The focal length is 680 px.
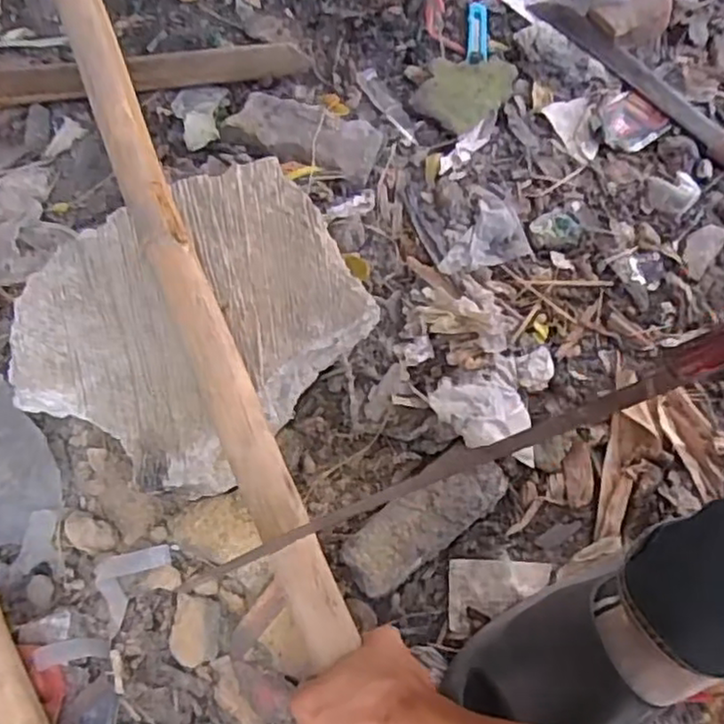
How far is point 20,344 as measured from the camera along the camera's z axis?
56.8 cm

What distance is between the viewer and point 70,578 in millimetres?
584

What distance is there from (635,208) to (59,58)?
2.144 ft

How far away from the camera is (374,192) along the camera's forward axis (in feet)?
2.384

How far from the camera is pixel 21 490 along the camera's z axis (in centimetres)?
58.3

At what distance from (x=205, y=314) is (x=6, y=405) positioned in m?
0.224

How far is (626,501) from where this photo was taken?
584 mm

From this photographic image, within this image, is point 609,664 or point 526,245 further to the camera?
point 526,245

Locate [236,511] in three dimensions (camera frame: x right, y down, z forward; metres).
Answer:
(-0.107, 0.129, 0.579)

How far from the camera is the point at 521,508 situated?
58.4 centimetres

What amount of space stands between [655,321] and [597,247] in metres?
0.099

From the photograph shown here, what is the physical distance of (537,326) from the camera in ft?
2.205

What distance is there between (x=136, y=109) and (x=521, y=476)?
46.5 cm

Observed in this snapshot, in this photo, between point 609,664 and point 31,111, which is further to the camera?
point 31,111

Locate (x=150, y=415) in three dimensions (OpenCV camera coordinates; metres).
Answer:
(-0.175, 0.045, 0.566)

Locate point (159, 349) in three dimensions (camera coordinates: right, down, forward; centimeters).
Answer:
(-17.5, -0.9, 59.6)

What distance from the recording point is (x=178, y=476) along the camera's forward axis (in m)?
0.548

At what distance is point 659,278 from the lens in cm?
70.0

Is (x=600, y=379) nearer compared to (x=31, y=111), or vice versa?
(x=600, y=379)

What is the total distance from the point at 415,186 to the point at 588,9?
339 millimetres

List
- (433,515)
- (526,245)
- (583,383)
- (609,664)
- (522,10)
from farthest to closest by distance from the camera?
(522,10), (526,245), (583,383), (433,515), (609,664)

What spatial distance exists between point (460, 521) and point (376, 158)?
40.0cm

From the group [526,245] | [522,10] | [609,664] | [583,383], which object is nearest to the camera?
[609,664]
